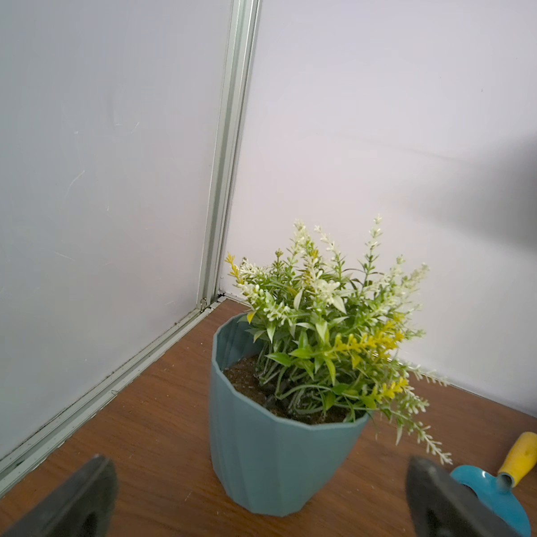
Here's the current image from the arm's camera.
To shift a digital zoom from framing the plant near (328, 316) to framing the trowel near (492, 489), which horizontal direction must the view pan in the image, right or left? right
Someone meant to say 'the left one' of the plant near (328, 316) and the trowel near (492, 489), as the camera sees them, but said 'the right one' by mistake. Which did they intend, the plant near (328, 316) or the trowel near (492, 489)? the plant
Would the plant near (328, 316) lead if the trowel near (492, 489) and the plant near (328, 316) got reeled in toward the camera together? yes
